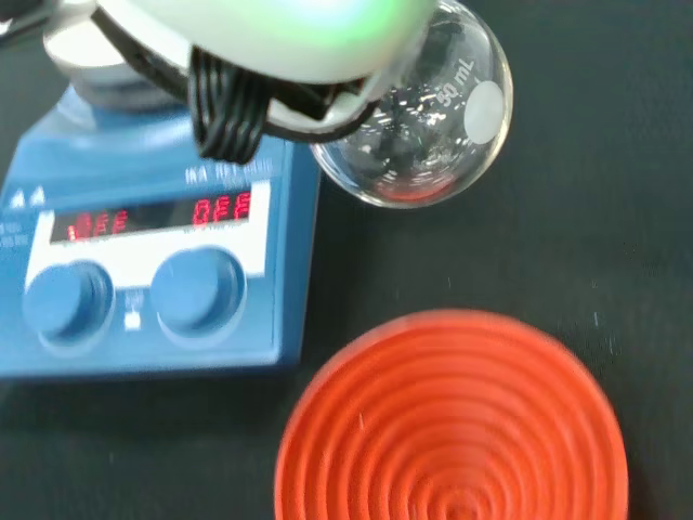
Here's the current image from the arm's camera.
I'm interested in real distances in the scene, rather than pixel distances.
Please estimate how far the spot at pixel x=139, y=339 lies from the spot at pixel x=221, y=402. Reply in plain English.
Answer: The spot at pixel x=139, y=339 and the spot at pixel x=221, y=402 sit about 1.7 in from each other.
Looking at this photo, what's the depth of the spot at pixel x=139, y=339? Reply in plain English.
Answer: The estimated depth of the spot at pixel x=139, y=339 from the camera is 9.6 in.
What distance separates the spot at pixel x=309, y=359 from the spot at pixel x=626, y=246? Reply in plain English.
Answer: The vector from the spot at pixel x=309, y=359 to the spot at pixel x=626, y=246 has a length of 4.8 in.
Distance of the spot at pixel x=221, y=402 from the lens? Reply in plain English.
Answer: The spot at pixel x=221, y=402 sits 10.3 in from the camera.
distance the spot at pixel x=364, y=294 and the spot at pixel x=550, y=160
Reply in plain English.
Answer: The real-world distance between the spot at pixel x=364, y=294 and the spot at pixel x=550, y=160 is approximately 3.5 in.
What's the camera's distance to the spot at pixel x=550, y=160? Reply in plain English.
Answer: The estimated depth of the spot at pixel x=550, y=160 from the camera is 10.0 in.
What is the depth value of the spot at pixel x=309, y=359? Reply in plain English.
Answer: Seen from the camera, the spot at pixel x=309, y=359 lies at a depth of 10.0 in.
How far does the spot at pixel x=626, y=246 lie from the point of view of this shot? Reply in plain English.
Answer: The distance from the camera to the spot at pixel x=626, y=246 is 9.1 in.
